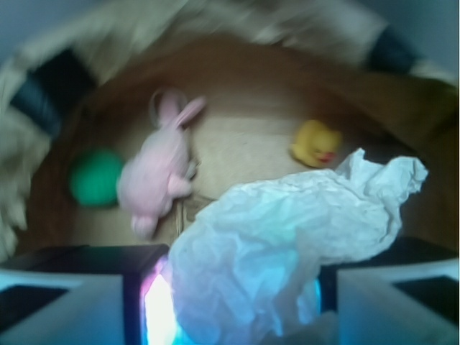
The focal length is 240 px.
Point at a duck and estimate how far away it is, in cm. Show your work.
Location: (315, 146)
Endpoints: (296, 135), (335, 154)
Apparent span = √((335 - 296)² + (154 - 135)²) = 43 px
Real span ≈ 3.1 cm
Distance = focal length × real span / apparent span = 240 × 3.1 / 43 = 17.3 cm
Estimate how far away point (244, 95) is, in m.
0.183
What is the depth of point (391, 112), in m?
0.121
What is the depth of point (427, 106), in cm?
9.8
